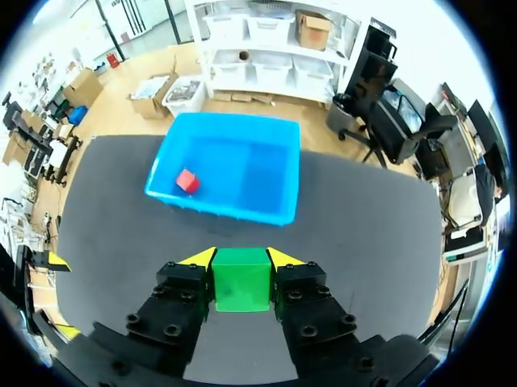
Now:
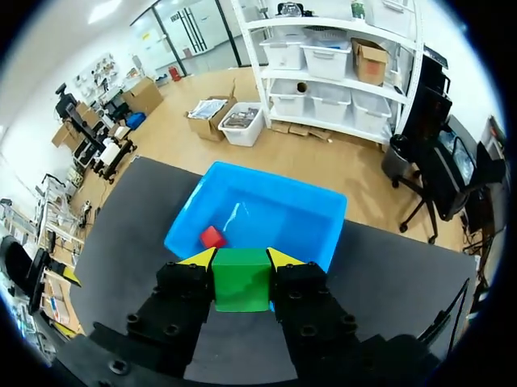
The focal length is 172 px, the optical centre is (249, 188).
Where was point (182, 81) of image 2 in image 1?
[121, 67]
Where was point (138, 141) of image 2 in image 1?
[83, 135]
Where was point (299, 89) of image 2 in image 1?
[241, 58]
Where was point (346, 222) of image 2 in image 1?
[302, 152]
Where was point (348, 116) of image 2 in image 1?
[290, 79]
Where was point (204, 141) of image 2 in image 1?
[149, 120]
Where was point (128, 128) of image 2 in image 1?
[72, 125]
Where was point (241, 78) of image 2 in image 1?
[181, 54]
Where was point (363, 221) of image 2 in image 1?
hidden
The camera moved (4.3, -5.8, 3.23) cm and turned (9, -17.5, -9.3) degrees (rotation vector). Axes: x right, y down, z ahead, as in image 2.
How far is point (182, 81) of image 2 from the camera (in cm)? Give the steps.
Match in image 1: (121, 67)
Lens distortion: too large to triangulate
Depth by eye ≈ 286.1 cm
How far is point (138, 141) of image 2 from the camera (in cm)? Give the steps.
Match in image 1: (83, 135)
Lens distortion: too large to triangulate
Depth by eye ≈ 198.0 cm
